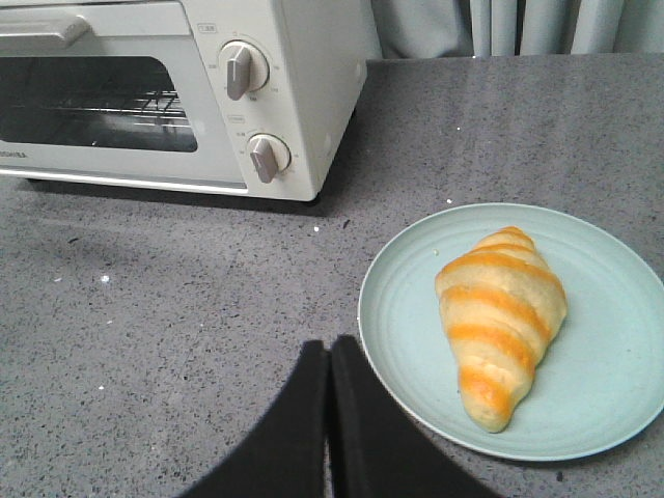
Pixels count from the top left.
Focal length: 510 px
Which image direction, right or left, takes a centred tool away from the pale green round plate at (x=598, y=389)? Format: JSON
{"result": "left"}
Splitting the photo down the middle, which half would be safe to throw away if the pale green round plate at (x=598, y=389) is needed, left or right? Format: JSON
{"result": "left"}
